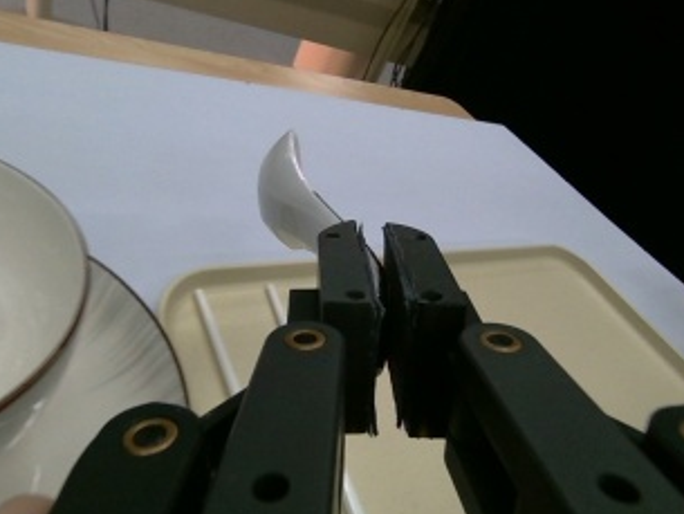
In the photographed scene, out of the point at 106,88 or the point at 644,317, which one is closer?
the point at 106,88

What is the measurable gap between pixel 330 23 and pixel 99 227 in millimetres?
1594

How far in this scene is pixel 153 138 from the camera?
0.323 m

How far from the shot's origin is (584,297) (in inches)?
16.45

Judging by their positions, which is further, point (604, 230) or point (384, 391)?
point (604, 230)

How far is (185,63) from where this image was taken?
0.469 metres

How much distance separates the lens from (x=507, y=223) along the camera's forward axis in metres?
0.464

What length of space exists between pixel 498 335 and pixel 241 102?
0.381 meters

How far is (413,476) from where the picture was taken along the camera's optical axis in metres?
0.220

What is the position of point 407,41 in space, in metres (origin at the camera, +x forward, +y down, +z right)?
(1.691, -0.744, 0.224)

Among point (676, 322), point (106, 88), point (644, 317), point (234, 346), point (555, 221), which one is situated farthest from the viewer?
point (555, 221)

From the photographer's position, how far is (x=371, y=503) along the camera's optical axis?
7.95 inches

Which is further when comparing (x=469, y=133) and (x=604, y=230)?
(x=469, y=133)

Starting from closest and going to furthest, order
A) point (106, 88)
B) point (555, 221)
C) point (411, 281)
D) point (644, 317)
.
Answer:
point (411, 281)
point (106, 88)
point (644, 317)
point (555, 221)

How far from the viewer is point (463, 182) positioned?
487 mm

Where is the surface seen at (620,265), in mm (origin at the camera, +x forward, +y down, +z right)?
(502, 9, 281)

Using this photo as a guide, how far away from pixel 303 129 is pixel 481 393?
1.264 feet

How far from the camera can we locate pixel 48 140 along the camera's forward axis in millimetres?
278

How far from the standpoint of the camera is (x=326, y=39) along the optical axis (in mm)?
1678

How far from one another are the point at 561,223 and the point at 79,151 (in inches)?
17.86

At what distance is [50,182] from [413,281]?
0.244 meters

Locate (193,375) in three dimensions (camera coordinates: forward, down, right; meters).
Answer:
(0.206, 0.051, -0.064)

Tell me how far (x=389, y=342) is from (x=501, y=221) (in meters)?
0.396
